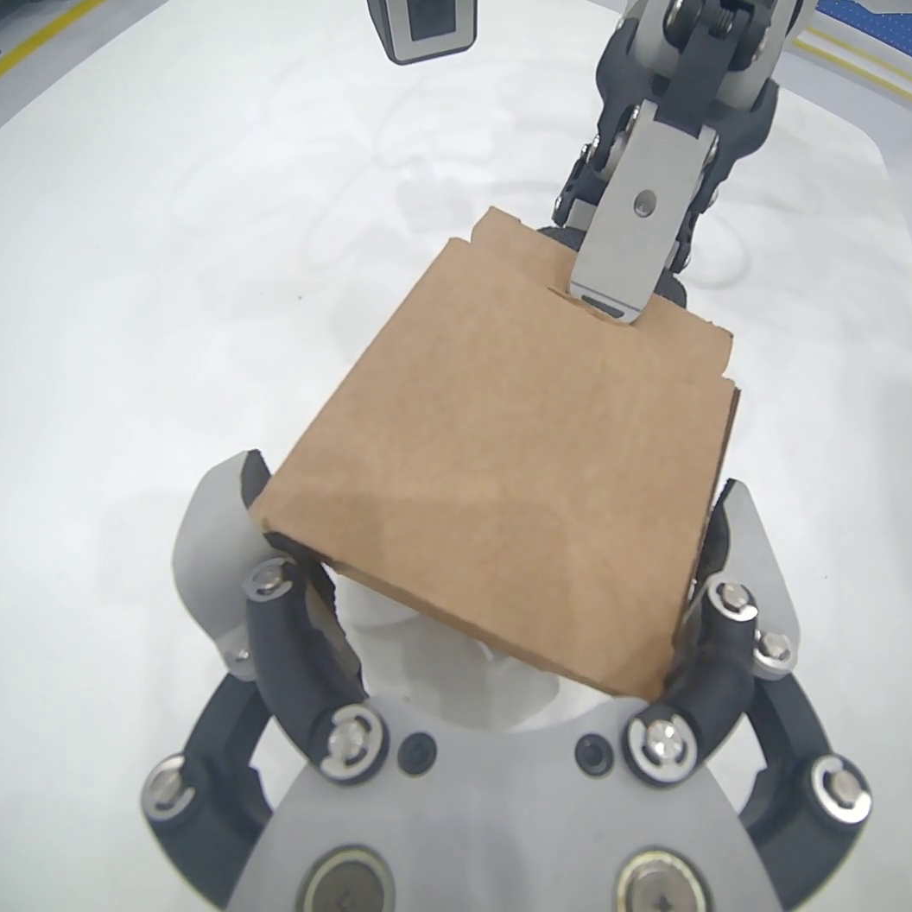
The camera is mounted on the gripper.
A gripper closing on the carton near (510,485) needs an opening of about 3.8 inches.
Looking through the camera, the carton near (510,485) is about 3.9 inches away.
